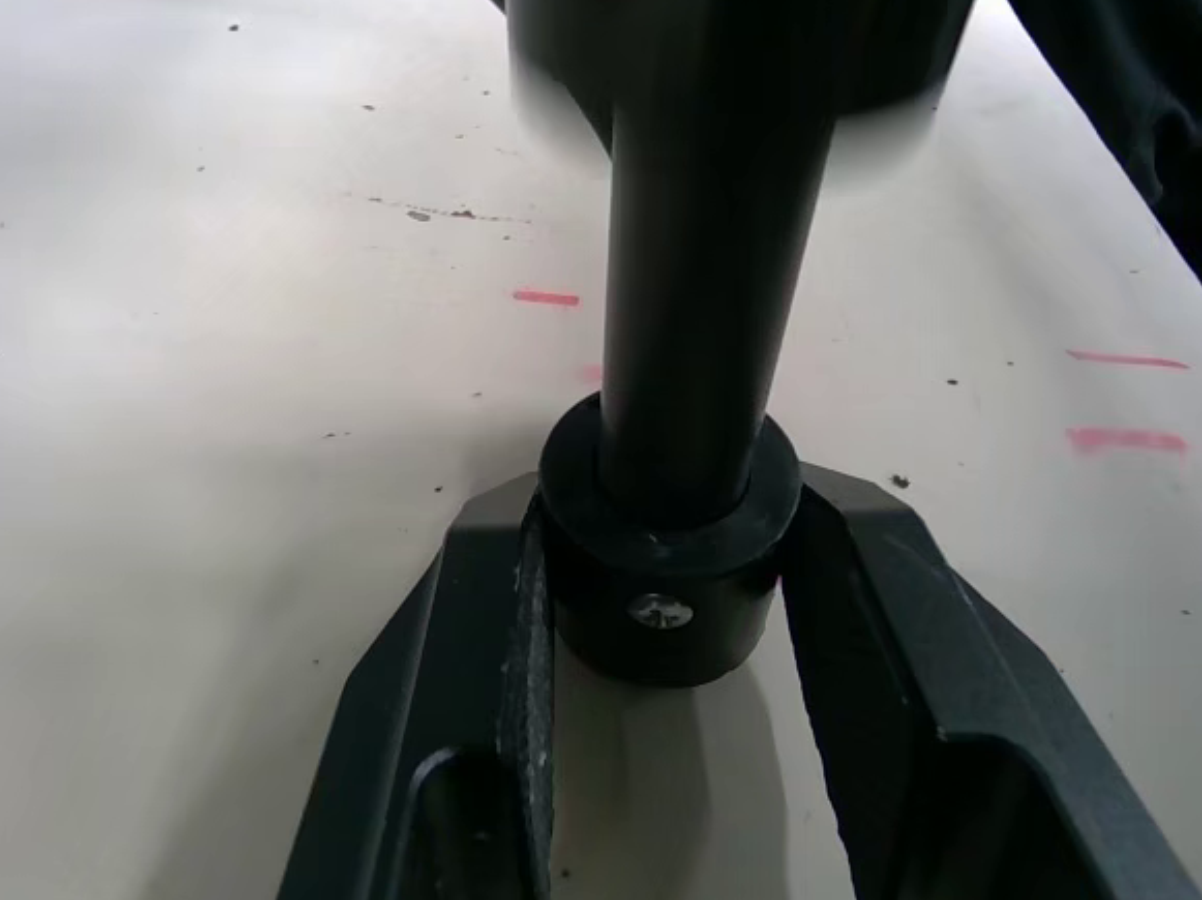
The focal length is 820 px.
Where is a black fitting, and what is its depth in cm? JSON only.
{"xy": [658, 607], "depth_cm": 7.8}
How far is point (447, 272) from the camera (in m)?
0.140
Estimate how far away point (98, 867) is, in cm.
7.8
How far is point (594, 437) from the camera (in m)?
0.089
